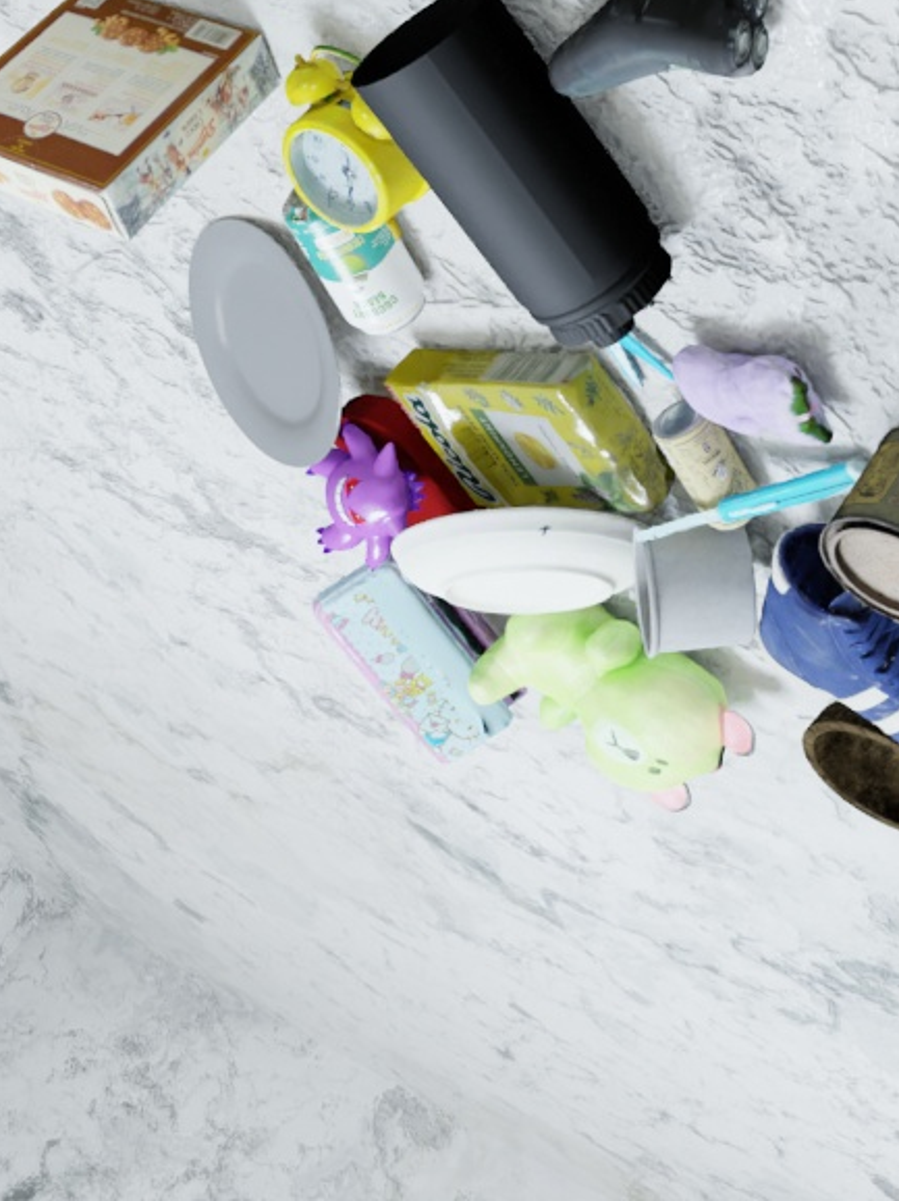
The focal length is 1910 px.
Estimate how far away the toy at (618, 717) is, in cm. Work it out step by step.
Opposite edges: (508, 618), (744, 755)
Physical size across the view: about 20.2 cm
Size in pixels = sqrt((744 - 508)^2 + (755 - 618)^2) = 273 px
Distance = focal length * physical size / size in pixels = 1910 * 20.2 / 273 = 141.3 cm
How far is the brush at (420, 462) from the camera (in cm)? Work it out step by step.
Opposite edges: (358, 394), (444, 515)
Physical size across the view: about 10.7 cm
Size in pixels = sqrt((444 - 358)^2 + (515 - 394)^2) = 148 px
Distance = focal length * physical size / size in pixels = 1910 * 10.7 / 148 = 138.1 cm
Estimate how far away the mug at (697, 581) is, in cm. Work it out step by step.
Opposite edges: (698, 524), (698, 651)
Physical size across the view: about 8.2 cm
Size in pixels = 651 - 524 = 127 px
Distance = focal length * physical size / size in pixels = 1910 * 8.2 / 127 = 123.3 cm
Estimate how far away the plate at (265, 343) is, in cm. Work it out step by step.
Opposite edges: (221, 217), (308, 465)
Physical size across the view: about 18.1 cm
Size in pixels = sqrt((308 - 221)^2 + (465 - 217)^2) = 263 px
Distance = focal length * physical size / size in pixels = 1910 * 18.1 / 263 = 131.4 cm
